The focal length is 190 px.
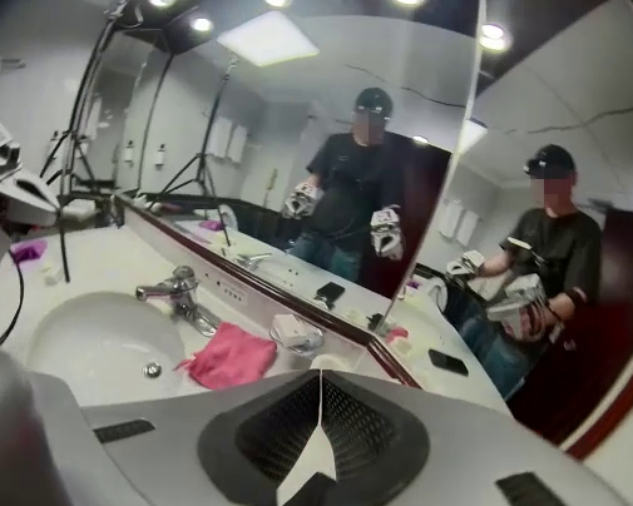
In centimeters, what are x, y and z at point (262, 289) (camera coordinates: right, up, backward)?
(-12.8, -8.6, -43.2)

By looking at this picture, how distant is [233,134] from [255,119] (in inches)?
12.89

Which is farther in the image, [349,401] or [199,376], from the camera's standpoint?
[199,376]

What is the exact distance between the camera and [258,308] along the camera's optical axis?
1.463ft

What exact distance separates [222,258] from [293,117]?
75.11 inches

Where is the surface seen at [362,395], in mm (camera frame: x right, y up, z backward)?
(20, -62, -68)

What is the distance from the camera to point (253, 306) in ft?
1.48

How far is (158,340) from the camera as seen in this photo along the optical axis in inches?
12.27

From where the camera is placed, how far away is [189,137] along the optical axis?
1.30 meters

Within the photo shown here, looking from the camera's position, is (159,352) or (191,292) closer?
(159,352)

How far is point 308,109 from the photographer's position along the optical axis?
168.9cm

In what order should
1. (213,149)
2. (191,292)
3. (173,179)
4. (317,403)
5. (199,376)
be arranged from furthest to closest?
(213,149) → (173,179) → (191,292) → (199,376) → (317,403)

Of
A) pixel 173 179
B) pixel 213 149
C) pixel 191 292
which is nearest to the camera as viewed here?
pixel 191 292

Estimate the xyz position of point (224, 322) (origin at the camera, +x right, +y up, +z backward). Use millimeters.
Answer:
(-210, -155, -390)

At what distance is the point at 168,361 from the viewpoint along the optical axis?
0.28 meters

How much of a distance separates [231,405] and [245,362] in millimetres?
332

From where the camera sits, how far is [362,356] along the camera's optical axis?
1.161 feet

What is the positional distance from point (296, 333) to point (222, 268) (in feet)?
0.91

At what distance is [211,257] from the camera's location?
0.48 metres

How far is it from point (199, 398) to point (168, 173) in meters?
1.80

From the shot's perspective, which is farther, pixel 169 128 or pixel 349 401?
pixel 169 128

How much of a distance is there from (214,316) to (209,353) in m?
0.14

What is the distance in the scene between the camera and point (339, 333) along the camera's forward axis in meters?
0.37
